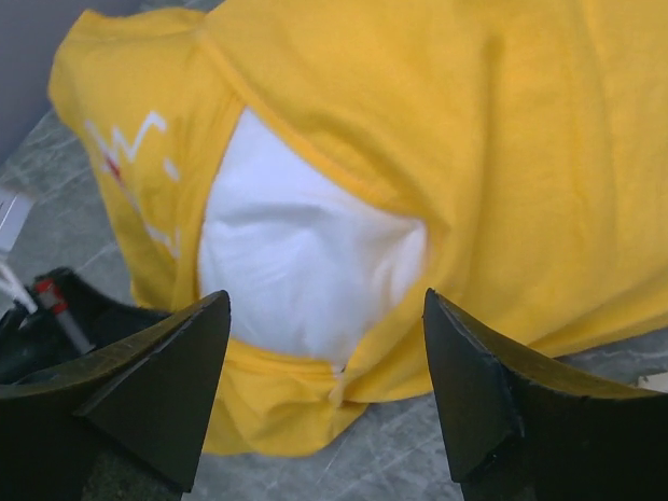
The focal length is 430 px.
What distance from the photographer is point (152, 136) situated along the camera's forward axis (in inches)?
10.85

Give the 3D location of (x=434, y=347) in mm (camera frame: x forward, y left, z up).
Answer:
(131, -31, -30)

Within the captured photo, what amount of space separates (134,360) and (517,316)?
0.23 m

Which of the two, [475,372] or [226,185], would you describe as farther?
[226,185]

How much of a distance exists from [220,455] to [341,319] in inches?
9.08

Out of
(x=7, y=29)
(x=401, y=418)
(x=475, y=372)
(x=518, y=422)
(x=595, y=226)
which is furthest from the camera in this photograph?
(x=7, y=29)

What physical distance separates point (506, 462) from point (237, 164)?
0.712 ft

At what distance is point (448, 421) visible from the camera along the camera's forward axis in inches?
4.47

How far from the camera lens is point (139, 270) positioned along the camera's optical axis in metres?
0.36

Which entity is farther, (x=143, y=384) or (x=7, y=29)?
(x=7, y=29)

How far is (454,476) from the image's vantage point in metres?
0.11

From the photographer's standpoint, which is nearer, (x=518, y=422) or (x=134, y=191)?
(x=518, y=422)

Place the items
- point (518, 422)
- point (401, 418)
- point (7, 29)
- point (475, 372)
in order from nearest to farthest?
point (518, 422) → point (475, 372) → point (401, 418) → point (7, 29)

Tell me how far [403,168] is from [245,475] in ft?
1.07

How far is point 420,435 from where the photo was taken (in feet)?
1.24

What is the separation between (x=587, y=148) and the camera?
21.8cm

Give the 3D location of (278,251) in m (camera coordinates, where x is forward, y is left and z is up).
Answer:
(0.254, 0.033, -0.001)

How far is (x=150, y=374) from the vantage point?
0.09m

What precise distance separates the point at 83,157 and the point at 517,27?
1.558 ft

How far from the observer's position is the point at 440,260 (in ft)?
0.74

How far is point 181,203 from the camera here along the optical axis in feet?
0.91

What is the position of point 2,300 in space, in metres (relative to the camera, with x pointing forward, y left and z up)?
(0.461, 0.361, -0.054)

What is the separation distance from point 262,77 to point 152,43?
0.10 metres
